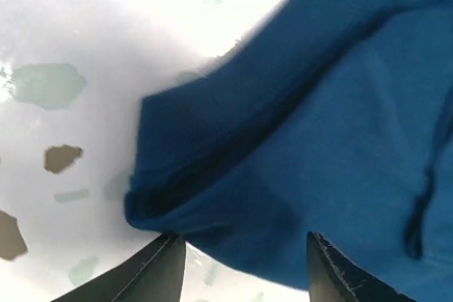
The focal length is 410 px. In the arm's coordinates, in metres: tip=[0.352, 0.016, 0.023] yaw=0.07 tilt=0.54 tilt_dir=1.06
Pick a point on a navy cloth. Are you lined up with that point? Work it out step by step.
Navy cloth: at (403, 117)
Going straight down, the gripper lands at: (235, 224)
Offset right in the picture ≈ 0.069 m
Offset up in the picture ≈ 0.038 m
Picture right, in the arm's axes = (cos(yaw), sin(yaw)) = (cos(0.07), sin(0.07)) = (0.998, 0.070)
Picture up, in the arm's axes = (-sin(yaw), cos(yaw)) = (-0.070, 0.998)
Move = offset right · picture right + offset up · picture up = 0.069 · (0.998, 0.070) + 0.038 · (-0.070, 0.998) = (0.066, 0.043) m
Target = tip + move = (0.352, 0.016) + (0.066, 0.043) = (0.418, 0.059) m
Distance to move = √(0.066² + 0.043²) = 0.079 m
Lined up (within 0.02 m)? 0.079 ≥ 0.02, so no
